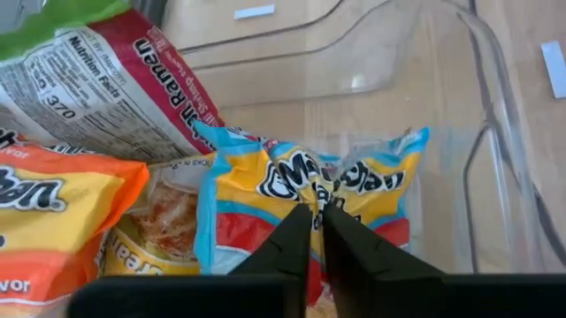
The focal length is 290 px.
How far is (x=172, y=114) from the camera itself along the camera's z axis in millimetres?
141

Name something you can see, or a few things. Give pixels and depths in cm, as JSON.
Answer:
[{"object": "blue noodle packet", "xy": [256, 193], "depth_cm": 11.4}]

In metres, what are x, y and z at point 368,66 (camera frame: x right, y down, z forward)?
(0.061, -0.071, 0.211)

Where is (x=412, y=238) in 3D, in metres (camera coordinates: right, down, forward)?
(0.076, 0.046, 0.171)

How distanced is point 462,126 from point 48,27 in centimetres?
21.8

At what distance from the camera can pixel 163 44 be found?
13.0 cm

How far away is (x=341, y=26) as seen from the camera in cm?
22.7

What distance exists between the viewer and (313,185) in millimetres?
111

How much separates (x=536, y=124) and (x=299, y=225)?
0.566ft

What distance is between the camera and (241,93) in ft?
0.782

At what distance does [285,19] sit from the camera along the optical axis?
9.72 inches

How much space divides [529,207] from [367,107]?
0.361ft

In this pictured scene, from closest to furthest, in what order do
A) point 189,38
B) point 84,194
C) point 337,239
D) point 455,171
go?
point 337,239
point 84,194
point 455,171
point 189,38

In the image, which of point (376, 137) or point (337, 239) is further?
point (376, 137)

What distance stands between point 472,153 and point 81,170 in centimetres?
20.3

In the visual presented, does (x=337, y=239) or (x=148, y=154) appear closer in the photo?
(x=337, y=239)

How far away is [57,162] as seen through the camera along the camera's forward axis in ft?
0.358

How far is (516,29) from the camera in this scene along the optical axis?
0.187 metres
